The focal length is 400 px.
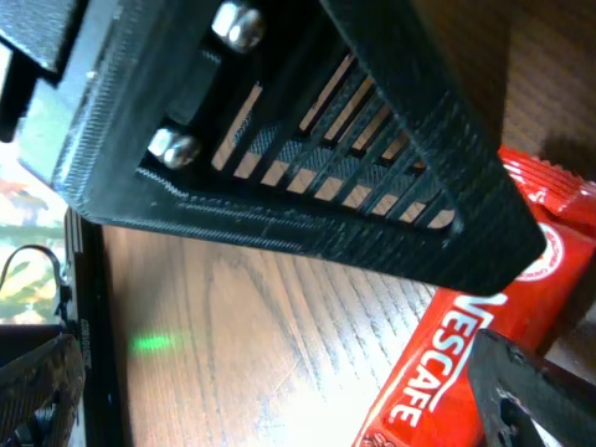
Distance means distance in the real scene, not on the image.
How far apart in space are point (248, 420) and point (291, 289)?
6.8 centimetres

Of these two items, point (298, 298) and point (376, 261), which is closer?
point (376, 261)

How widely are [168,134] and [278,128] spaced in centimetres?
1.7

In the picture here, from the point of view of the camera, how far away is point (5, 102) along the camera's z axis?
60 millimetres

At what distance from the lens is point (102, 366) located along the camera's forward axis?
1.054 feet

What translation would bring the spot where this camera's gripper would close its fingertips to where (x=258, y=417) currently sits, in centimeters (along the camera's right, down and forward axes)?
(-1.1, 5.6, 9.2)

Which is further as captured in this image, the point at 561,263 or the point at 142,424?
the point at 142,424

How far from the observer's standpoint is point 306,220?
0.069 m

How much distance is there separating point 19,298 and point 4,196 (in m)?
0.403

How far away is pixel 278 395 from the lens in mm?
179

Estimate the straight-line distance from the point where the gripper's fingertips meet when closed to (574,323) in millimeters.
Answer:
77

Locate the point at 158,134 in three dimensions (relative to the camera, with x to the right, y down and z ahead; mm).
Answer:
(-21, -13, 59)

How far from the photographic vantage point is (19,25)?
0.175ft

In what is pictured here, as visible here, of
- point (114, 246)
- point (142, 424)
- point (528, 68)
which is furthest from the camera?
point (114, 246)

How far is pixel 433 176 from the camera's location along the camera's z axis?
0.066 metres

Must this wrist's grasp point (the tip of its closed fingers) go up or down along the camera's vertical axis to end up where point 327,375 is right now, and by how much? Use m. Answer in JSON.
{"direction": "down", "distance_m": 0.026}

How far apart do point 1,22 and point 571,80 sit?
130mm

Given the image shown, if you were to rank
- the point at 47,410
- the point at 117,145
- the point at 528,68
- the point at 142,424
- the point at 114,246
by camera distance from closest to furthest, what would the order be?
the point at 117,145
the point at 47,410
the point at 528,68
the point at 142,424
the point at 114,246

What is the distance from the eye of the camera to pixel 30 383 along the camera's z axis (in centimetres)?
7.4

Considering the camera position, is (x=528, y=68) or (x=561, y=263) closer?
(x=561, y=263)

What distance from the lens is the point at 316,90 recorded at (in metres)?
0.060

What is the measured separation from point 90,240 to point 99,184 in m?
0.388

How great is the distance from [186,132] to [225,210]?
0.014 meters

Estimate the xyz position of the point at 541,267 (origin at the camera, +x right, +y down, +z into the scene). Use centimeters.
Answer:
(5.5, 1.0, 9.5)

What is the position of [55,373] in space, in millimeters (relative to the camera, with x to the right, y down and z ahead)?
(-52, 32, 82)

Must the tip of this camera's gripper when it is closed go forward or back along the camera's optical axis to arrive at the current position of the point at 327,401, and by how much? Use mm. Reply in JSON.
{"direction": "forward", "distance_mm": 64}

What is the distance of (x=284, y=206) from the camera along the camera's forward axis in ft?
0.222
